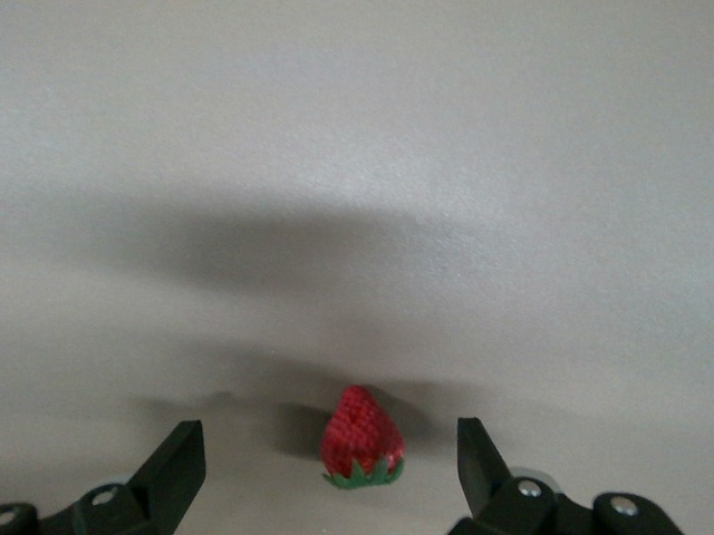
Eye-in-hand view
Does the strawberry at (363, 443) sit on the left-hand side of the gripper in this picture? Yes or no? no
